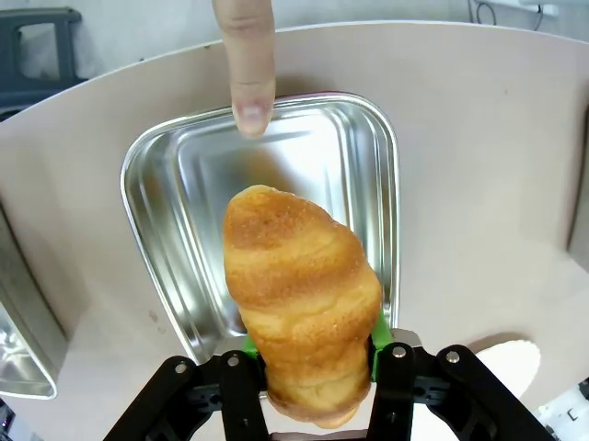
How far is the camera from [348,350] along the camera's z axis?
0.367 ft

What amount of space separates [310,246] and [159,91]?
13.4 cm

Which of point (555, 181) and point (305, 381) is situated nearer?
point (305, 381)

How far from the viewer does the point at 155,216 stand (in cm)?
16.8

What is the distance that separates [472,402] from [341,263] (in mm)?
62

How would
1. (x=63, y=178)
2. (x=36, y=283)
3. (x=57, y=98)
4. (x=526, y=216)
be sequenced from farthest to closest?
(x=526, y=216), (x=36, y=283), (x=63, y=178), (x=57, y=98)

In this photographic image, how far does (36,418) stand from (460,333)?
0.538 metres

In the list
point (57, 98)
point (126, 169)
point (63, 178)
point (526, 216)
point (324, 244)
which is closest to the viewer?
point (324, 244)

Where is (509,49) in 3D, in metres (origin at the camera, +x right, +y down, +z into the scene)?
(0.151, -0.124, 0.176)

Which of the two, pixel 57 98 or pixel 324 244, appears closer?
pixel 324 244

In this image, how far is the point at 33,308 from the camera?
19.7 centimetres

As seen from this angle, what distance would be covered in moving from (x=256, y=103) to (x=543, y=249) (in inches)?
11.66

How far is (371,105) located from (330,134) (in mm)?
58

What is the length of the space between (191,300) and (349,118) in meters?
0.151

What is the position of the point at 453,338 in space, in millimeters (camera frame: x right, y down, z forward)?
(156, 111, 290)

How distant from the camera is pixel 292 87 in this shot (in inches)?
7.09

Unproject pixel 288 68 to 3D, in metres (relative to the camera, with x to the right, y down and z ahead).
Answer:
(-0.003, -0.089, 0.175)

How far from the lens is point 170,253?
183 mm

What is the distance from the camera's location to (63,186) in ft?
0.604

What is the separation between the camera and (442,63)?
0.180 metres

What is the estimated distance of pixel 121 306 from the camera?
23.0 cm

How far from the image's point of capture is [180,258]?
0.653 ft

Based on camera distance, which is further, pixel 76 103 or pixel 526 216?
pixel 526 216
